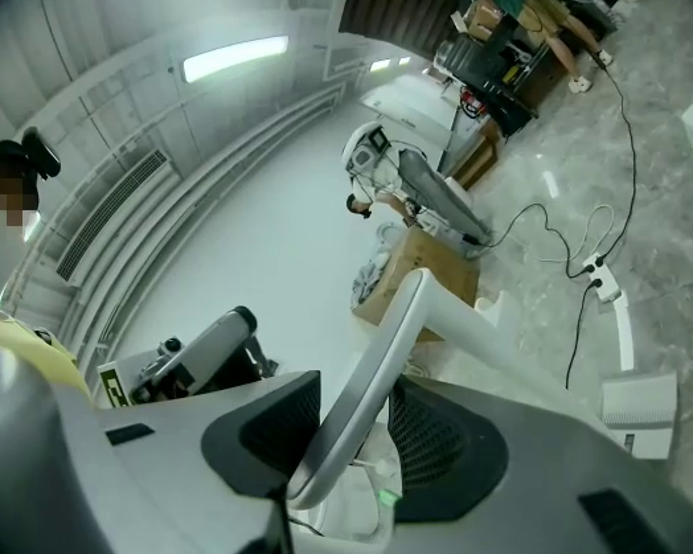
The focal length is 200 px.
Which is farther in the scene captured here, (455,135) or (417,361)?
(455,135)

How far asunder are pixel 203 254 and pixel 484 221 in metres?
2.739

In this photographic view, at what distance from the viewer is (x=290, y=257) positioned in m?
1.954

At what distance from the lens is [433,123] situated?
3.589m

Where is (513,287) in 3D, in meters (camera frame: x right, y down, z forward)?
(0.976, 0.063, 0.961)

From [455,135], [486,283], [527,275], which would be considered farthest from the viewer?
[455,135]

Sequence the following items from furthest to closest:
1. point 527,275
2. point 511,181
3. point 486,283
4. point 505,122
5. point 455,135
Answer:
point 455,135 → point 505,122 → point 511,181 → point 486,283 → point 527,275

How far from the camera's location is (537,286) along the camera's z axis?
2.614ft

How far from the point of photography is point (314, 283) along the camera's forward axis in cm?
190.7

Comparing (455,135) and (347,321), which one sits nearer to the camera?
(347,321)

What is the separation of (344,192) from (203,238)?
1.692 meters

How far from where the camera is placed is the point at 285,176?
2277 mm

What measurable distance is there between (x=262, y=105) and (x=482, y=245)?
2.969 meters

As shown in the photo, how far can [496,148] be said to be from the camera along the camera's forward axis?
6.186 ft

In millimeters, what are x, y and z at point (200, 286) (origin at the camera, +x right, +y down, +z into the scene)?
(-1399, 89, 1685)

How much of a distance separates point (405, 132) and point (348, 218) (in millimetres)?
2474

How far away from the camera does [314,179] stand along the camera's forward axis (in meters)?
2.341

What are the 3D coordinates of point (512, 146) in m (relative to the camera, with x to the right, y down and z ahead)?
(1.792, -1.429, 1.546)

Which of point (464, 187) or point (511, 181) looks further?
point (464, 187)

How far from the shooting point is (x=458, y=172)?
2382mm

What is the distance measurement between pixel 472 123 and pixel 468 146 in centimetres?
86.8

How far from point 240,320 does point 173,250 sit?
89.24 inches

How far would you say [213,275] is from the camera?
1743 mm
